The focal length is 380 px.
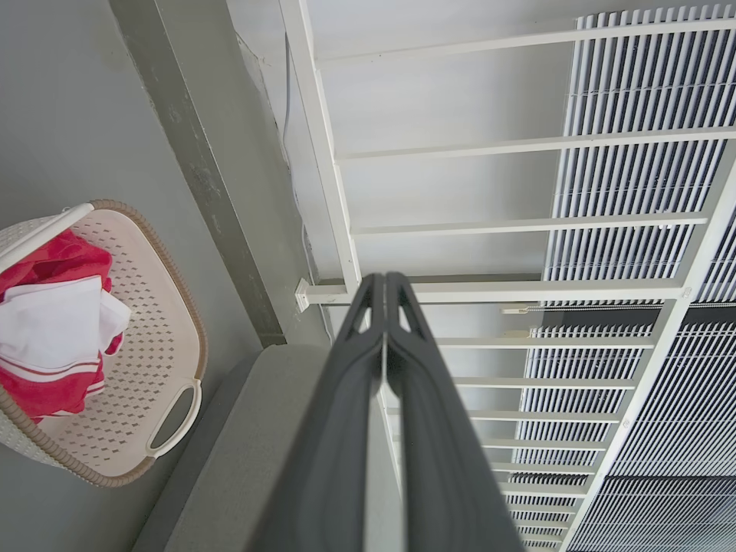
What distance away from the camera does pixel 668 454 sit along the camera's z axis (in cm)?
136.6

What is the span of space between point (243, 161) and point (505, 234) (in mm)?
757

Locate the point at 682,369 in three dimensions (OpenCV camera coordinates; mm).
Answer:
(974, 292, 1120)

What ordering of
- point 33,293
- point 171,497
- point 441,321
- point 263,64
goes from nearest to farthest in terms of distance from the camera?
point 33,293 → point 171,497 → point 263,64 → point 441,321

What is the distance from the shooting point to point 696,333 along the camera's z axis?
103.3 cm

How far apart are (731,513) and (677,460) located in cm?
51.3

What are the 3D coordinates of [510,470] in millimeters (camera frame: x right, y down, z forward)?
(555, 755, 1448)

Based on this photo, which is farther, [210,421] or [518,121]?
[518,121]

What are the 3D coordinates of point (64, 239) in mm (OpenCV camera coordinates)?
(-332, -40, 397)

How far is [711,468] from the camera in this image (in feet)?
4.537

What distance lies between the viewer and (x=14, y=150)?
410mm

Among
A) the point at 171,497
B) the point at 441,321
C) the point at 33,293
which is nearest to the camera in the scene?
the point at 33,293

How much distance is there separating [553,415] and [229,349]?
1056 mm

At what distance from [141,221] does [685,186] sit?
997 millimetres

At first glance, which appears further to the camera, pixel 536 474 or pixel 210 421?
pixel 536 474

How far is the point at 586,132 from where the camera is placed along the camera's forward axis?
2.379ft

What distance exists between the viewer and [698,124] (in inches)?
26.63

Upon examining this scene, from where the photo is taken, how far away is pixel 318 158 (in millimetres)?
791

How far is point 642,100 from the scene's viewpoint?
0.672 m

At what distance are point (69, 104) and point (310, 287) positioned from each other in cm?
70.3

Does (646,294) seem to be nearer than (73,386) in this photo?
No

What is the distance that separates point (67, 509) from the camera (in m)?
0.463

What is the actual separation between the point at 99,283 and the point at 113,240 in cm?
5.4
